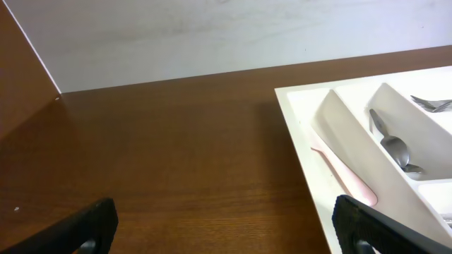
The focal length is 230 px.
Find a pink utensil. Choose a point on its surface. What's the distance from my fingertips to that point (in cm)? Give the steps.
Where the fingertips would meet: pixel (224, 208), depth ≈ 9.5 cm
Pink utensil: pixel (358, 189), depth ≈ 27.1 cm
Ahead = object depth - fingertip depth = 27.1 - 9.5 = 17.6 cm
Right of the fingertips ≈ 15.8 cm
Down from the fingertips ≈ 4.0 cm
Distance = sqrt(ahead^2 + right^2 + down^2) = sqrt(17.6^2 + 15.8^2 + 4.0^2) = 24.0 cm
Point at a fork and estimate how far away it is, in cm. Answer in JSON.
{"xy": [433, 106], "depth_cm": 36.5}
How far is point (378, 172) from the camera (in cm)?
26.0
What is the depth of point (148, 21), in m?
0.547
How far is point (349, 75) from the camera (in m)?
0.502
